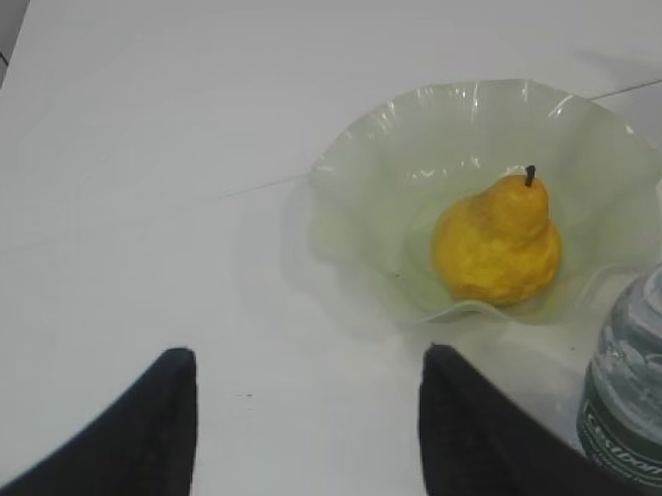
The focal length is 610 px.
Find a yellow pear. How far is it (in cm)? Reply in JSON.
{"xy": [496, 254], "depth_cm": 34.7}
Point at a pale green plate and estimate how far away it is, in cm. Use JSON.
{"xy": [435, 145], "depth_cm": 46.9}
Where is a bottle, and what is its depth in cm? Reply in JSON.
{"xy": [637, 404], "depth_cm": 23.6}
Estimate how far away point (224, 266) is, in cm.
45.9
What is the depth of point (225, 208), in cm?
50.2
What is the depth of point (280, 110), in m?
0.578
